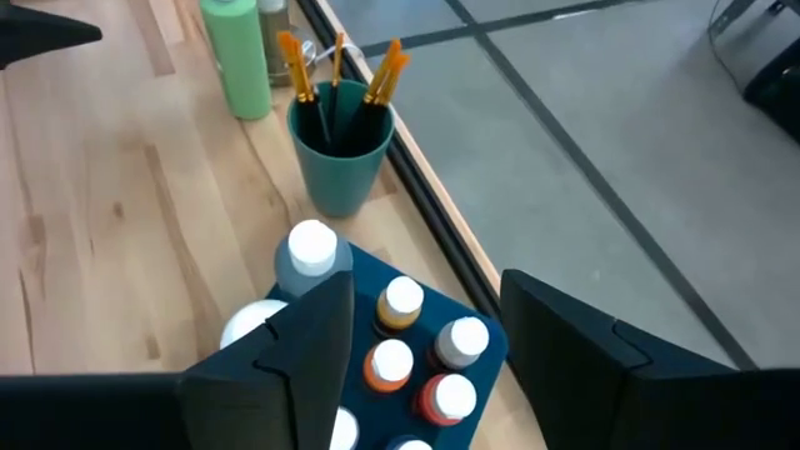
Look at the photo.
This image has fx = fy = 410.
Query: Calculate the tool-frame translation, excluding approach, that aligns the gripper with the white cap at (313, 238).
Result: 5.9 cm to the left, 3.4 cm down
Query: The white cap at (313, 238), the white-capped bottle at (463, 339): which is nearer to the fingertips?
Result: the white cap
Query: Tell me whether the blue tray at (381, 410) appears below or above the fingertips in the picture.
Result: below
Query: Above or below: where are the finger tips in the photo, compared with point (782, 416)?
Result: above
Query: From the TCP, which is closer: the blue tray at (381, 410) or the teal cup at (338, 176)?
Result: the teal cup
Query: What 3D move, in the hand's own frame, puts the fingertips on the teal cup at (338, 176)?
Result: 6.0 cm to the left, 2.6 cm down, 23.2 cm forward
